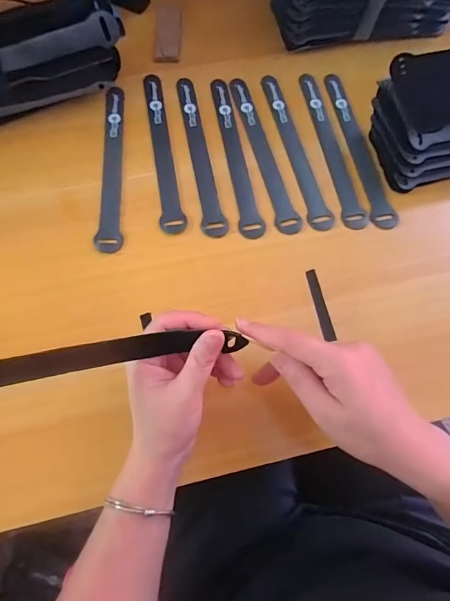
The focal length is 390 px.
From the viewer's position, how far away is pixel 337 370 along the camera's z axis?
25.9 cm

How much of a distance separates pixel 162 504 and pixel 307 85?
47.1cm

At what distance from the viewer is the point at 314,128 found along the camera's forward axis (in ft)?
1.489

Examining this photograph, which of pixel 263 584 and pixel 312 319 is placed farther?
pixel 312 319

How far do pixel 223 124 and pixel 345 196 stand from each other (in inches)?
6.27

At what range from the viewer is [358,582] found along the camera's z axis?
0.271 m

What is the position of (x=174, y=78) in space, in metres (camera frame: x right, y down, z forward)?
(-0.060, -0.264, 0.470)

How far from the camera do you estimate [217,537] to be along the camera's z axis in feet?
1.148

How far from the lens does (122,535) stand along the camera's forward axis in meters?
0.273

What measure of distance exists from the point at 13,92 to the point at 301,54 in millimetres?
341

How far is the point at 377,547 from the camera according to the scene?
0.333 meters

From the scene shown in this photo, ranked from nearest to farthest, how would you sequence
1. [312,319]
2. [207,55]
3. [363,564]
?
[363,564] → [312,319] → [207,55]

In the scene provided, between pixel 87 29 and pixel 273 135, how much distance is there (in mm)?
213

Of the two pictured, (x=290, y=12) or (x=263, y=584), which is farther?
(x=290, y=12)

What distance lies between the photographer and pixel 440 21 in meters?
0.517

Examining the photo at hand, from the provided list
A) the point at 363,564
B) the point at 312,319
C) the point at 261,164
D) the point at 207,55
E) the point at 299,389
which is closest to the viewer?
the point at 299,389

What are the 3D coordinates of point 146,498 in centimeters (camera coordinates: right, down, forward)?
(-5.5, 13.8, 27.5)

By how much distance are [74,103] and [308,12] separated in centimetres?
28.5

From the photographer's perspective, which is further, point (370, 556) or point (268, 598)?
point (370, 556)

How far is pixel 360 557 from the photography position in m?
0.314

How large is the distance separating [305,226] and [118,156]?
21.5 cm

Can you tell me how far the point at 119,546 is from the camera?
10.73 inches

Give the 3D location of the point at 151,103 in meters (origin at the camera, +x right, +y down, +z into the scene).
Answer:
(-0.085, -0.227, 0.456)
